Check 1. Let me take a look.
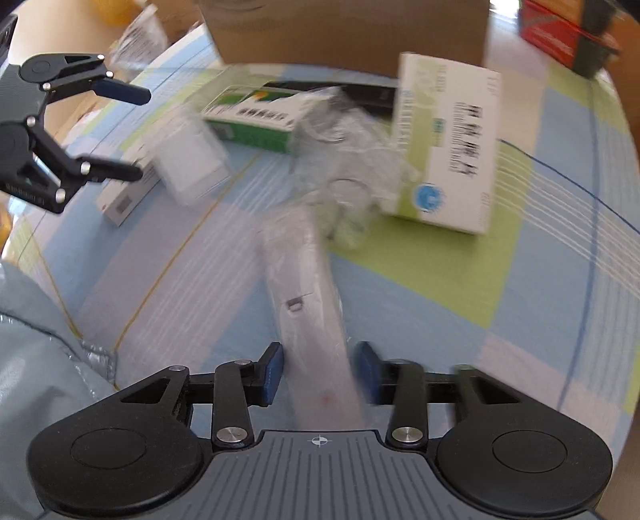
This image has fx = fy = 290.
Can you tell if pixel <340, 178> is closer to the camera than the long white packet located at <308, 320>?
No.
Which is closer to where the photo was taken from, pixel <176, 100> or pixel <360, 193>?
Comparing how far pixel <176, 100> and pixel <360, 193> are from the camera, the nearer is pixel <360, 193>.
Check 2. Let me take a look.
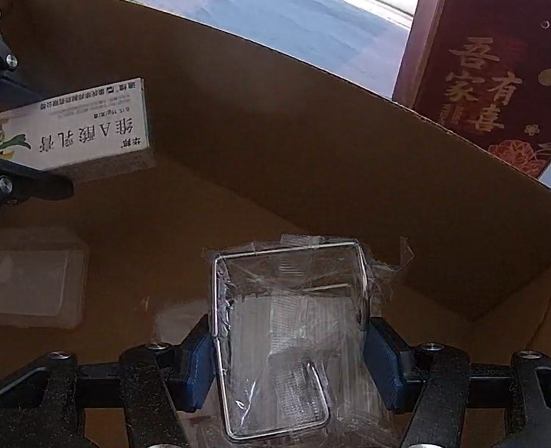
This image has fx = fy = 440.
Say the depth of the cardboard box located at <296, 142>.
The distance from the camera to the cardboard box located at <296, 142> is 19.3 cm.
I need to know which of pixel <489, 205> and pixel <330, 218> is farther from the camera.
Of the pair pixel <489, 205> and pixel <330, 218>, the one farther out is pixel <330, 218>.
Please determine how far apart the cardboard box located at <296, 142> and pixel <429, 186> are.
The segment joining the cardboard box located at <296, 142> and pixel <429, 186> has a length of 6.2 cm.
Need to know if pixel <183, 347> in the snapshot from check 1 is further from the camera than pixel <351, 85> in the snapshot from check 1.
No.
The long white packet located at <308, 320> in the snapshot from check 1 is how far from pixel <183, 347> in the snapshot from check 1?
The distance of pixel <183, 347> in the snapshot from check 1 from the long white packet located at <308, 320> in the snapshot from check 1 is about 10.4 cm.
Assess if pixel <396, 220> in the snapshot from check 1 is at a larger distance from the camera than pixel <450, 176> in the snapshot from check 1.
Yes.
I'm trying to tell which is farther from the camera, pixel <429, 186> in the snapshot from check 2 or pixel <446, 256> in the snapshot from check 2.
Of pixel <429, 186> in the snapshot from check 2 and pixel <446, 256> in the snapshot from check 2, the more remote from the camera is pixel <446, 256> in the snapshot from check 2.
